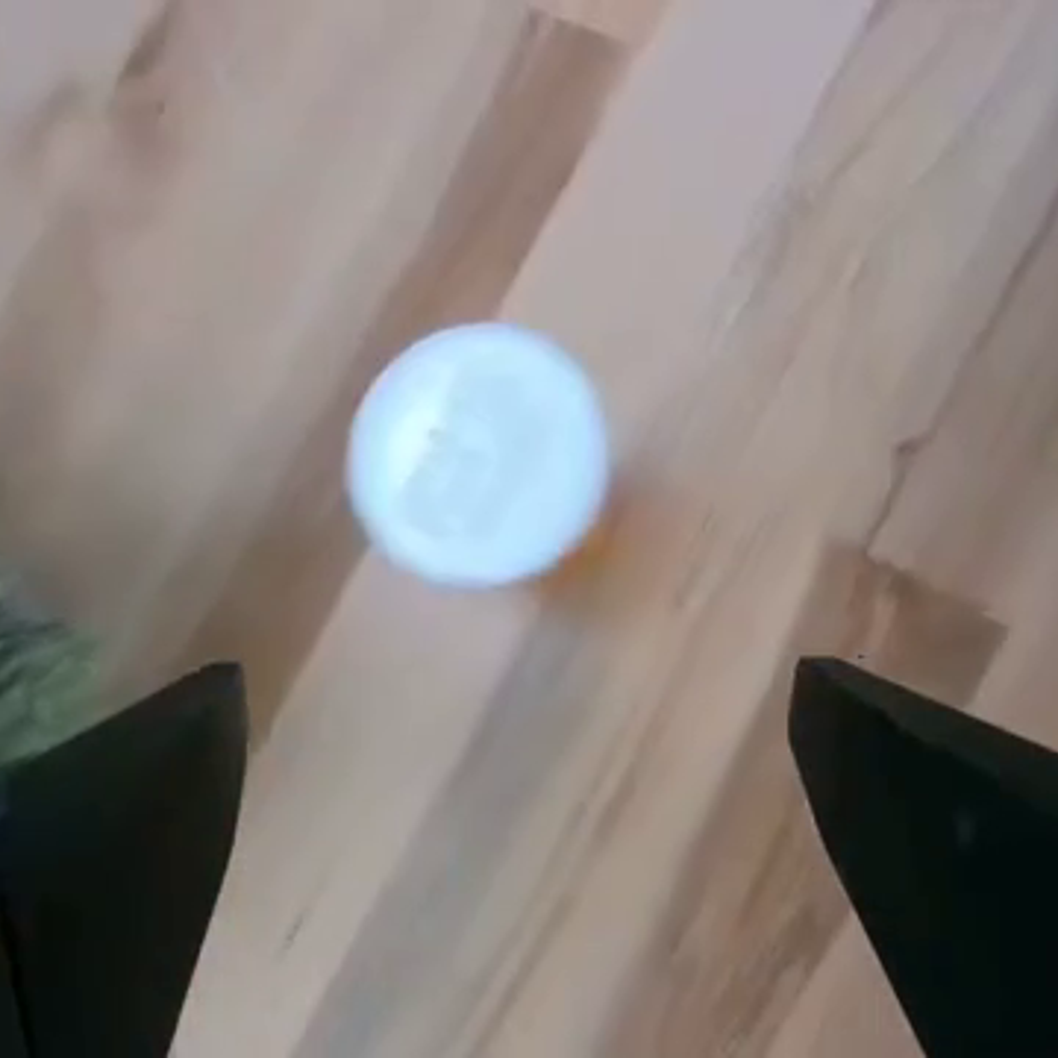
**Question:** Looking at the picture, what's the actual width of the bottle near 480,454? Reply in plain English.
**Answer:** To grasp the bottle near 480,454, the gripper must open about 4.6 cm.

